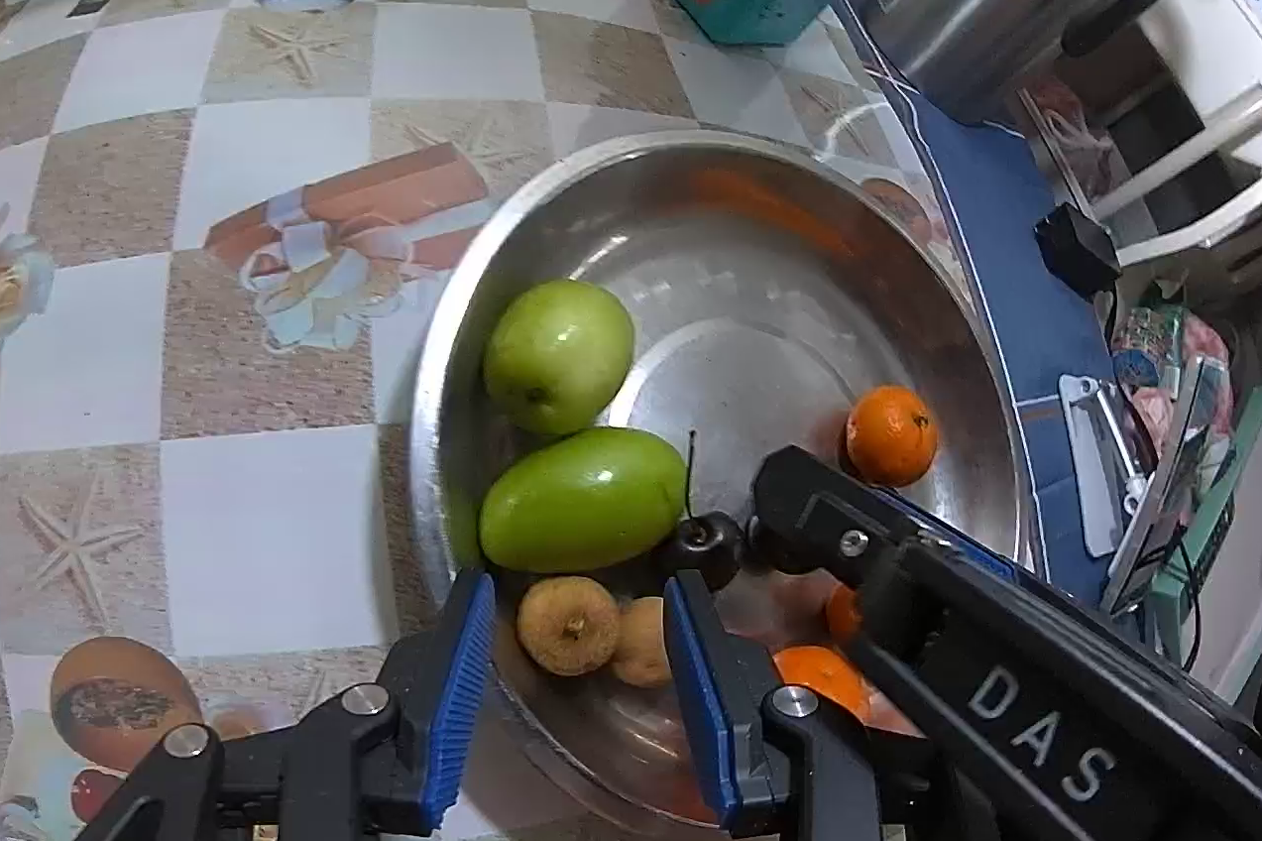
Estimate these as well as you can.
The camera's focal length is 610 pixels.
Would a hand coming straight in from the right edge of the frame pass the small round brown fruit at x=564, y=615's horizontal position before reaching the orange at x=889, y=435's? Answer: No.
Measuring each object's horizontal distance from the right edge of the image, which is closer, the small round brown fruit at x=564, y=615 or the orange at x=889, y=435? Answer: The orange.
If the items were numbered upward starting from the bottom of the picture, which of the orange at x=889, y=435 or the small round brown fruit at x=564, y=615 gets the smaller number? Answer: The small round brown fruit.
